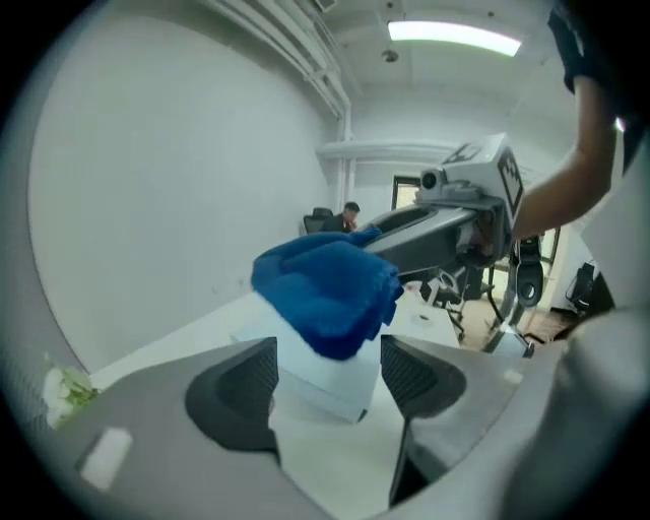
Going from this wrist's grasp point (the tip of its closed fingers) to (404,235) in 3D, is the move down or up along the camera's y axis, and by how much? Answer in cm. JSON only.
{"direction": "up", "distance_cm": 7.4}

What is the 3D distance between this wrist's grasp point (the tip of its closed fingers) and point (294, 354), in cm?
14.2

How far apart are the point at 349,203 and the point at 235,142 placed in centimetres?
136.3

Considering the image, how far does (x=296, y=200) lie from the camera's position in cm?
190.7

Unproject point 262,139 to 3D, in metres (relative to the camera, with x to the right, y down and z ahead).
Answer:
(-0.642, -1.208, 1.222)

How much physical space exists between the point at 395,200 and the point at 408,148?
3.028 ft

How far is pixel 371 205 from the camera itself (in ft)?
7.99

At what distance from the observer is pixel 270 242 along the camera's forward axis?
65.85 inches

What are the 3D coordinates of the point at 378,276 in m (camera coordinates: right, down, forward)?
(0.033, 0.010, 0.095)

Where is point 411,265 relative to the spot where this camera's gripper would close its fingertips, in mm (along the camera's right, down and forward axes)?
(59, -49, 2)

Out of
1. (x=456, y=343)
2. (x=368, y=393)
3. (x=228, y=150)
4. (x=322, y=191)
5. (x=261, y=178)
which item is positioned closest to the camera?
(x=368, y=393)

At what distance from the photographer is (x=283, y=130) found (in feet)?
4.63

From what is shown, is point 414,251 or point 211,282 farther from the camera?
point 211,282

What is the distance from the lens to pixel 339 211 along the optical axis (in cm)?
248.9

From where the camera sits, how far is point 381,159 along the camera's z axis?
214.8 centimetres

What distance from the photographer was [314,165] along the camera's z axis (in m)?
2.10

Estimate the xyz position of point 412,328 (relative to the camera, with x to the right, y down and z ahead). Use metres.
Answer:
(0.214, 0.170, 0.335)

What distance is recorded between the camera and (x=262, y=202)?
145.3cm

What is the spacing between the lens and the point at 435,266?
11.2cm

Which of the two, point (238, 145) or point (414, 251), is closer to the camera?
point (414, 251)

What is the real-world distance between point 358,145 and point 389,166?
2.265ft

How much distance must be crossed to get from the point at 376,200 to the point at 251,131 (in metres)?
2.02

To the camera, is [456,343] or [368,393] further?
[456,343]

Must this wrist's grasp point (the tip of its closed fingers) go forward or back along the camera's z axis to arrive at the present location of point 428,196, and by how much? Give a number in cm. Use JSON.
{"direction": "forward", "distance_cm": 3.4}

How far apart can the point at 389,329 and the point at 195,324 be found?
0.48 m

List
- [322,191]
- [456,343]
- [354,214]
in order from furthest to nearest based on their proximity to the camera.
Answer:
[322,191] → [354,214] → [456,343]

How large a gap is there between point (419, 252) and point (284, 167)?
193.3 cm
